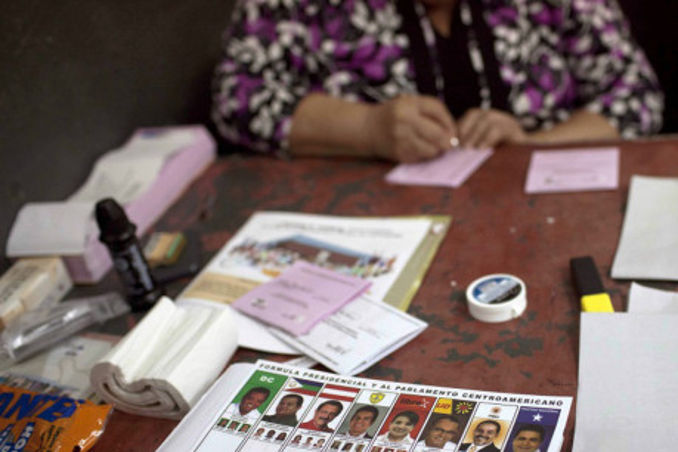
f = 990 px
- Relative to the camera, is the black capped bottle at 127,256 nearer than pixel 77,80?
- Yes.
- Which sits further from the lens, the white folded cloth or pixel 644,210?
- Pixel 644,210.
- Between the white folded cloth at 167,359 and the black capped bottle at 127,256, how far is it? Measure in meters.
- 0.144 meters.
- Give me the depth of pixel 613,417. Measure in meters.
- 0.677 meters.
- Estimate the distance between the camera and pixel 467,183. Measure in meters.
- 1.016 meters.
- How distant is pixel 467,183 from pixel 613,417? Measure in meters.
- 0.403 meters.
- What's the spatial distance between pixel 644,210 and pixel 77,80? Measure in meters.
- 0.660 meters.
